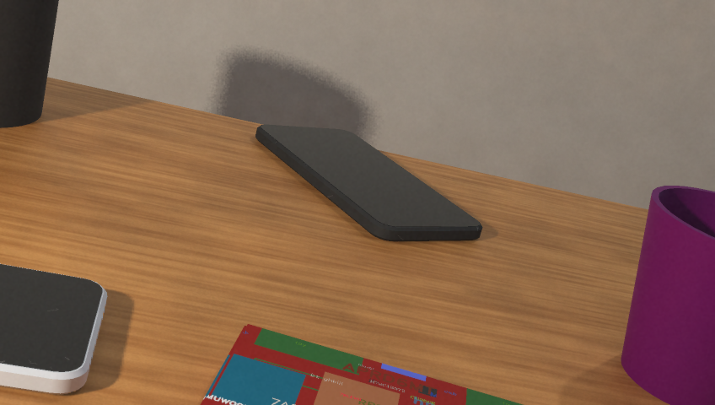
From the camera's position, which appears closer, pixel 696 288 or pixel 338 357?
pixel 338 357

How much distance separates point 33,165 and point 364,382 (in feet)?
0.750

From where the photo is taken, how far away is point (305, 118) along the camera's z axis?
0.957m

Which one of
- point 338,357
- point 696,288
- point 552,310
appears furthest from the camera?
point 552,310

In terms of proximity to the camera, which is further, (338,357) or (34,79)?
(34,79)

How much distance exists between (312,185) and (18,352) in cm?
26.0

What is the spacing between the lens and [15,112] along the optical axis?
529mm

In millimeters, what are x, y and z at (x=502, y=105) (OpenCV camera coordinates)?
(137, -92, 966)

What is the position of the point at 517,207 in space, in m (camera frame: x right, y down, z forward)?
(0.097, 0.003, 0.619)

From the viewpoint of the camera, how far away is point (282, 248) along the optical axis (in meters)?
0.472

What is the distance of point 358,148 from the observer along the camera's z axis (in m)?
0.622

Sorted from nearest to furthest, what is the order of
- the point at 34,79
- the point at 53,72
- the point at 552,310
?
the point at 552,310
the point at 34,79
the point at 53,72

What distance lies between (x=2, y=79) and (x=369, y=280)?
0.708ft

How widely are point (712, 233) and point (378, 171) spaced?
0.653ft

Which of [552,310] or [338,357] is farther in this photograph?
[552,310]

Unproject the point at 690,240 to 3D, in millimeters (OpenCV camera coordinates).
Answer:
(130, 15, 397)

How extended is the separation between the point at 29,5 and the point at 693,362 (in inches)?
13.98

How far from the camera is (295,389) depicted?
0.330m

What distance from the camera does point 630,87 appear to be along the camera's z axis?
38.12 inches

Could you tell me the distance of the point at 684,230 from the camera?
39.9cm

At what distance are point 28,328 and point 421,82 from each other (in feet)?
2.153

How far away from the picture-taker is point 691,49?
959mm

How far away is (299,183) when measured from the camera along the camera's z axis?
0.562 metres
